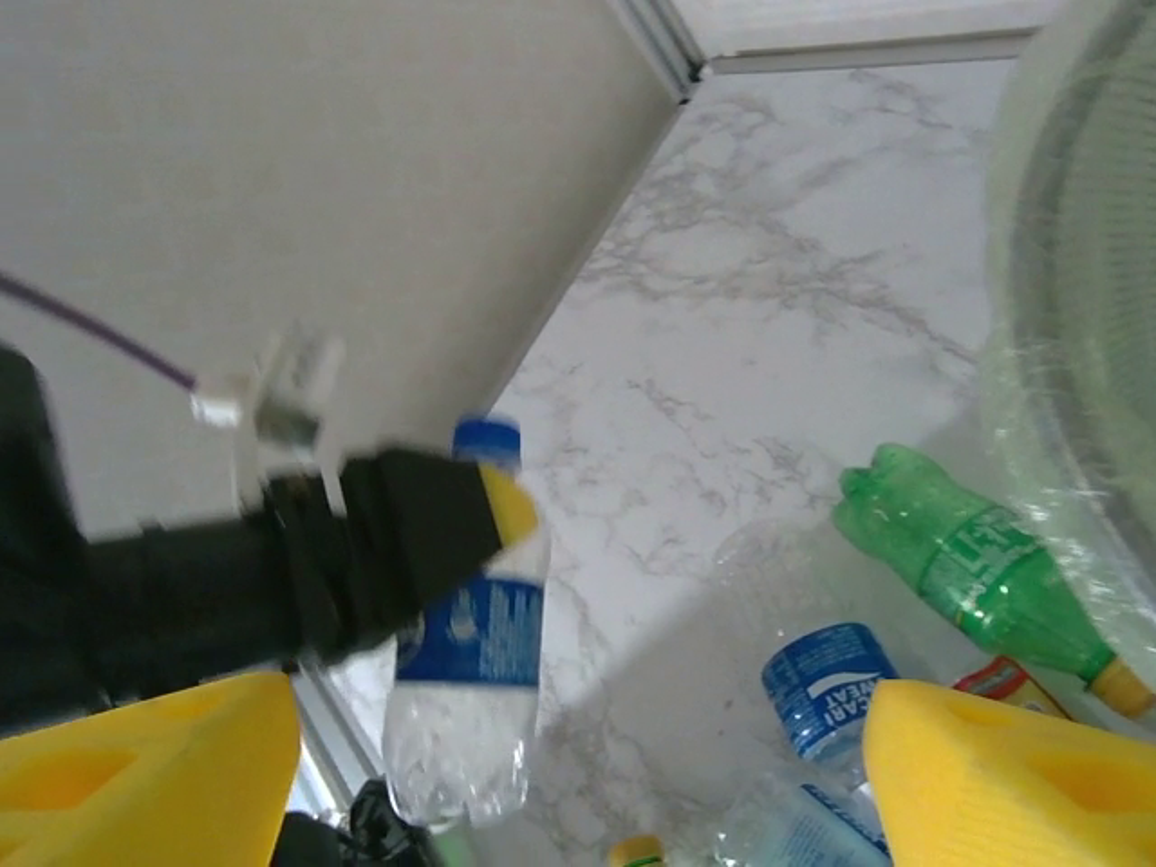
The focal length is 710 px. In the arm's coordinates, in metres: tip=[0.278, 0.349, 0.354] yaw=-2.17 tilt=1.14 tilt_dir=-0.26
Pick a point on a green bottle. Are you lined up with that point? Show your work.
Green bottle: at (961, 550)
Going straight down, the gripper lands at: (1021, 865)
Error right in the picture ≈ 0.022 m, after correcting for the viewing angle (in raw pixels, the point is left of the landing spot)
Error up in the picture ≈ 0.123 m
Picture right, in the arm's axes = (cos(yaw), sin(yaw)) = (cos(-2.17), sin(-2.17)) = (-0.564, -0.826)
Picture up, in the arm's axes = (-sin(yaw), cos(yaw)) = (0.826, -0.564)
Move = error right · picture right + error up · picture up = 0.022 · (-0.564, -0.826) + 0.123 · (0.826, -0.564) = (0.089, -0.088) m
Goal = tip + move = (0.278, 0.349) + (0.089, -0.088) = (0.367, 0.261) m
Distance to move = √(0.089² + (-0.088)²) = 0.125 m
Lined up (within 0.02 m)? 0.125 ≥ 0.02, so no
